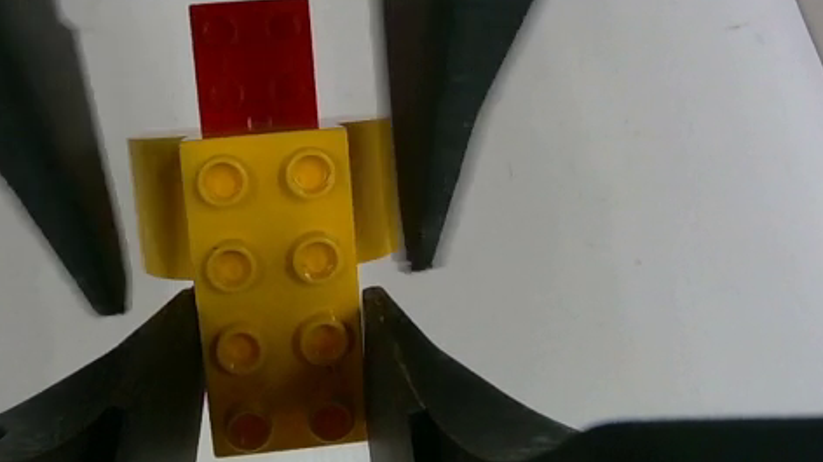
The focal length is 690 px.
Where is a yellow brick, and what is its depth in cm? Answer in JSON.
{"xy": [265, 197], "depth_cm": 13.0}
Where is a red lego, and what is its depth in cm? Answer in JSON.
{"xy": [255, 58], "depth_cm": 17.9}
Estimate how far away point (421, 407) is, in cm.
8.3
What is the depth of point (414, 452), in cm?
7.1
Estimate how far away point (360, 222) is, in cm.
15.1
